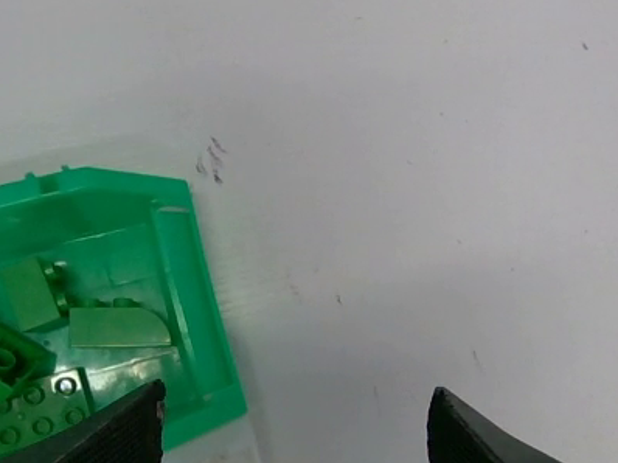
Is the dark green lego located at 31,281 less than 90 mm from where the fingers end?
no
